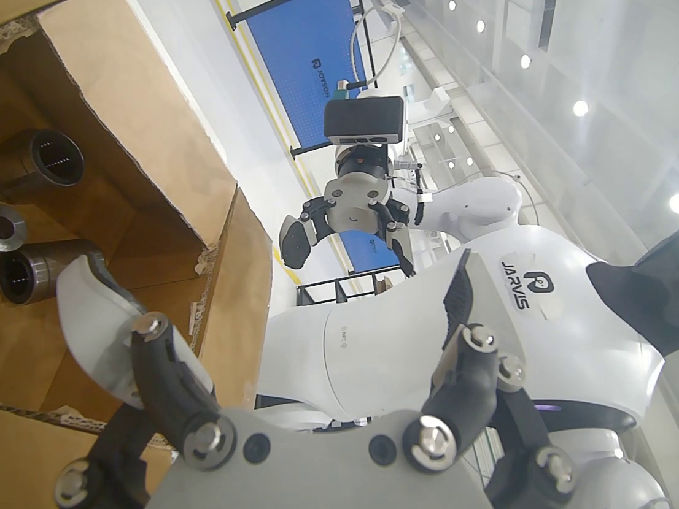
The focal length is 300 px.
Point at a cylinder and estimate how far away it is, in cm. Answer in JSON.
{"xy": [32, 163], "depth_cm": 22.3}
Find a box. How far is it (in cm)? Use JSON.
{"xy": [75, 67], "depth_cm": 18.3}
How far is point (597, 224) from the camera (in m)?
4.365
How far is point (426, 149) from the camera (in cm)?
609.8
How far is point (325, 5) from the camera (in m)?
2.328
